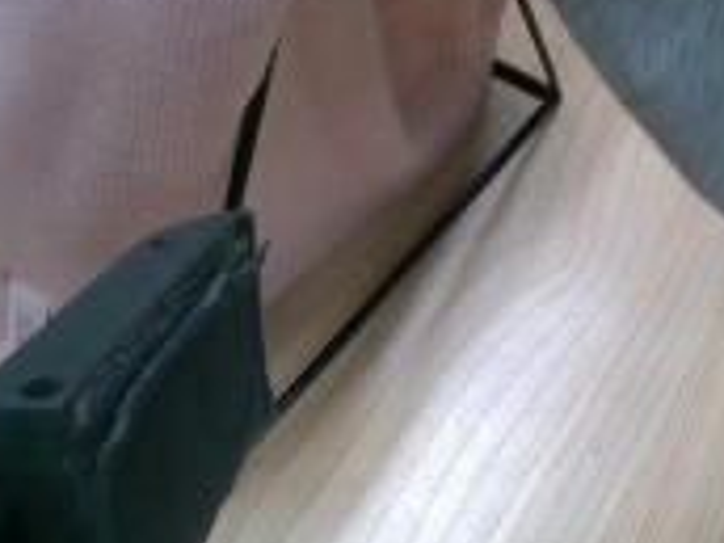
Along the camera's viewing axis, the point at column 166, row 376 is 8.0 centimeters out.
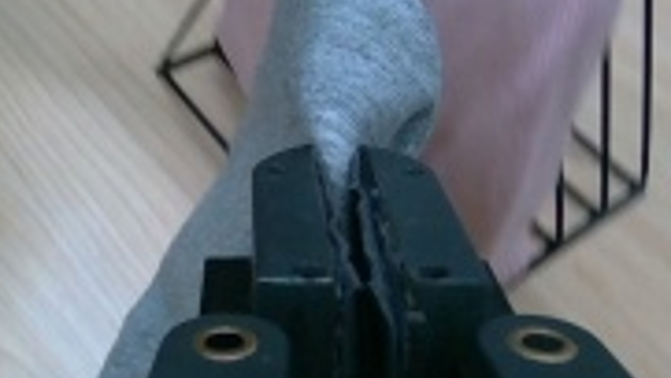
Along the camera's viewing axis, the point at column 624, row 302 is 36.4 centimeters out.
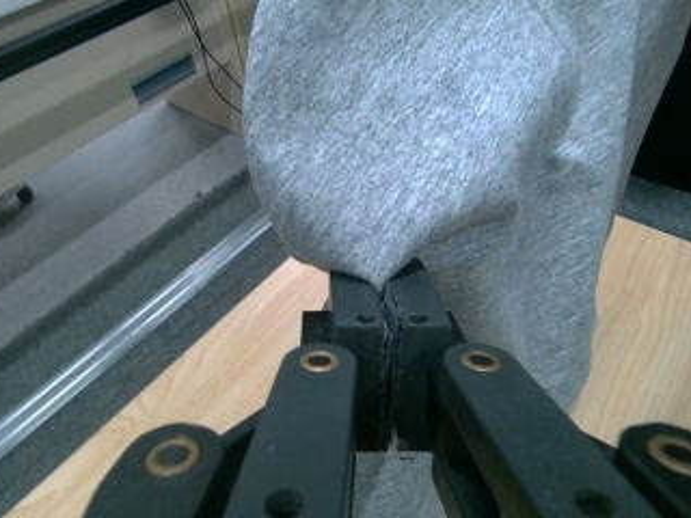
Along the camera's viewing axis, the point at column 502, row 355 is 7.4 centimeters out.
